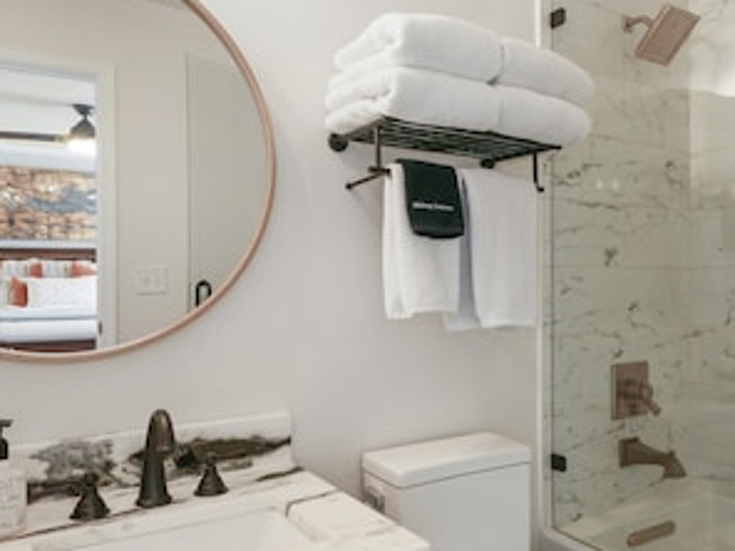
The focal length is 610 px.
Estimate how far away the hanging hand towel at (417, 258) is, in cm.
140.6
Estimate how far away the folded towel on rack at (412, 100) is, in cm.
129.6
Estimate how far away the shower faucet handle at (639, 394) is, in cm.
187.4
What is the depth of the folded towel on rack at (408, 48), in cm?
128.1
